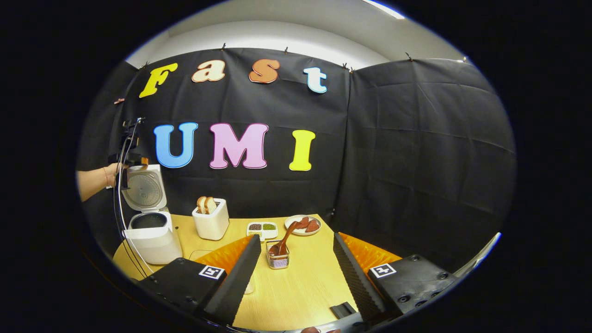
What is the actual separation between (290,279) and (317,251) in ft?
0.670

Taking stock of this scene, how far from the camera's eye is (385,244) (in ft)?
2.378

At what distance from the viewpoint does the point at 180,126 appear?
0.669 meters

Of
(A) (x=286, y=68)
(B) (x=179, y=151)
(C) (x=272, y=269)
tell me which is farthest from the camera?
(A) (x=286, y=68)

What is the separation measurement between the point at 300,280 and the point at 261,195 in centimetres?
64.5

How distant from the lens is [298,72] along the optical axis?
2.820ft

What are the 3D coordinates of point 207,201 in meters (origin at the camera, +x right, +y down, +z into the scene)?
(-0.403, 0.166, 0.563)

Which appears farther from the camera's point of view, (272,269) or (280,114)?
(280,114)

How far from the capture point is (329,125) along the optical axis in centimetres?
100.1

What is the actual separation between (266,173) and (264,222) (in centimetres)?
34.4

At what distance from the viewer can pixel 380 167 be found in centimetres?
84.2

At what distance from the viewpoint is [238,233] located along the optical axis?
0.633 metres

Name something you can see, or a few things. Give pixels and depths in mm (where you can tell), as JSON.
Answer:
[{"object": "wooden spoon", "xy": [286, 238], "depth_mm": 476}, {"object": "clear chopstick holder", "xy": [278, 260]}, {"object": "white rice cooker", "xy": [152, 240]}]

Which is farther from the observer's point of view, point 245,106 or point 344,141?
point 344,141

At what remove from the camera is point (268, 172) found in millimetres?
910

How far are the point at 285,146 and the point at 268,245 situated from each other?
2.156ft

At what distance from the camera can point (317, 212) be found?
107.4cm

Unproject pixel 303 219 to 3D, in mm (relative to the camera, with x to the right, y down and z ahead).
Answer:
(37, 319, 786)
